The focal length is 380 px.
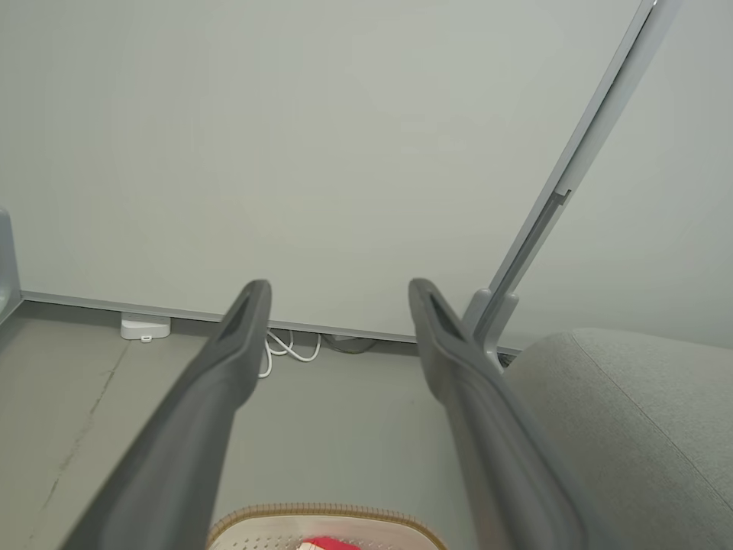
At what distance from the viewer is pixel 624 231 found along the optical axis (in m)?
0.86

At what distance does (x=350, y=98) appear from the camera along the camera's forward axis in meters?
0.60

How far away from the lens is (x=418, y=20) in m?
0.56

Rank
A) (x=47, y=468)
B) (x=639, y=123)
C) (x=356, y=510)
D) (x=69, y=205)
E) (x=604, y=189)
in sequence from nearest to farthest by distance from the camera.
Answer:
(x=356, y=510) < (x=47, y=468) < (x=69, y=205) < (x=639, y=123) < (x=604, y=189)

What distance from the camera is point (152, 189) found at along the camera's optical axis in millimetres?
611

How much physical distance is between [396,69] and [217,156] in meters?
0.33

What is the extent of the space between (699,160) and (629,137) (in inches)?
7.98

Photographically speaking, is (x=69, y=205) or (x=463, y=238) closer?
(x=69, y=205)

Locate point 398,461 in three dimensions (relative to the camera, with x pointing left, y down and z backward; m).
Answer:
(-0.061, 0.346, -0.706)

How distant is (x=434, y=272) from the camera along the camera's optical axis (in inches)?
32.35

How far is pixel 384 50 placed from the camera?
574 mm

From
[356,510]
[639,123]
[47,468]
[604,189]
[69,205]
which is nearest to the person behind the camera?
[356,510]

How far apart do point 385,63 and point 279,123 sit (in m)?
0.20

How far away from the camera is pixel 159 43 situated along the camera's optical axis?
50.7 cm

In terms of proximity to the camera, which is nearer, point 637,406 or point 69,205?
point 637,406

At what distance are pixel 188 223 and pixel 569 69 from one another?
2.381 feet

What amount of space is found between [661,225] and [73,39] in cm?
118.4

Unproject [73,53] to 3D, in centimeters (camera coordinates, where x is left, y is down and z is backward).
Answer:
(41.6, -31.4, -49.0)

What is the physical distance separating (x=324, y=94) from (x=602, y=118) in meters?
0.53

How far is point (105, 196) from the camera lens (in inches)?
23.66

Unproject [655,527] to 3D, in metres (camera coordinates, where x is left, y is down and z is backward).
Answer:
(-0.310, 0.271, -0.401)

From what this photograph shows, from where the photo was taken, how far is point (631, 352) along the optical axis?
56.6 centimetres

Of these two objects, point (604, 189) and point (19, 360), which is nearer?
point (19, 360)
